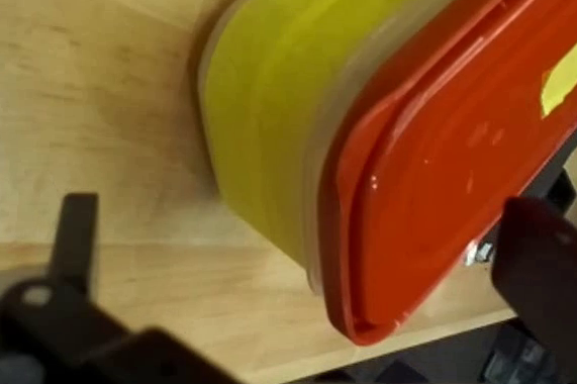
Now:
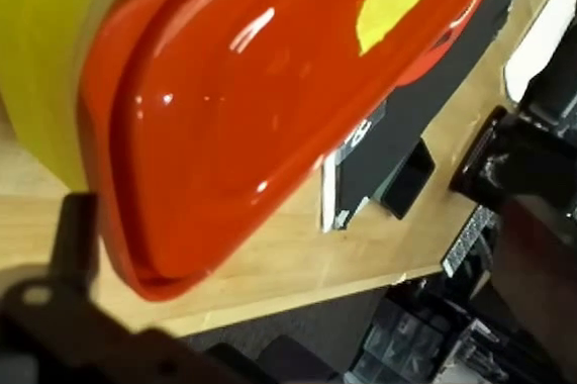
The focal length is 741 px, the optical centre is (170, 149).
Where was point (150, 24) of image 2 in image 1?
[389, 120]
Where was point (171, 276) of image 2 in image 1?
[376, 322]
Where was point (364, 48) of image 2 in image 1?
[546, 111]
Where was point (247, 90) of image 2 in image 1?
[452, 162]
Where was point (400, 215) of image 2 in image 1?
hidden
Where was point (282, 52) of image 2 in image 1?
[481, 126]
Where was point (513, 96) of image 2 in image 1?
out of view
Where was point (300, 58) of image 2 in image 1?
[494, 129]
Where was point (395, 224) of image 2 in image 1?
hidden
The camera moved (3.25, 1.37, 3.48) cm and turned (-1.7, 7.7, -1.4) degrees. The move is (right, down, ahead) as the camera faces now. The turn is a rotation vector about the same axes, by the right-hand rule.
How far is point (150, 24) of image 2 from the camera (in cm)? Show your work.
In image 1: (389, 120)
Lens distortion: small
Corrected for the turn = (389, 120) rotated by (1.7, -7.7, 1.4) degrees = (285, 103)
Parallax in x = 285 - 150 = 135 px
Pixels from centre = 285 - 170 = 115 px
Depth = (focal length * move right - pixels from centre * move ahead) / parallax = (741 * 3.25 - 115 * 3.48) / 135 = (2408.25 - 400.2) / 135 = 2008.05 / 135 = 14.9 cm
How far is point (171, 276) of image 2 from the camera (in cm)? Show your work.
In image 1: (376, 322)
Lens distortion: small
Corrected for the turn = (376, 322) rotated by (1.7, -7.7, 1.4) degrees = (267, 298)
Parallax in x = 267 - 171 = 96 px
Pixels from centre = 267 - 170 = 97 px
Depth = (focal length * move right - pixels from centre * move ahead) / parallax = (741 * 3.25 - 97 * 3.48) / 96 = (2408.25 - 337.56) / 96 = 2070.69 / 96 = 21.6 cm
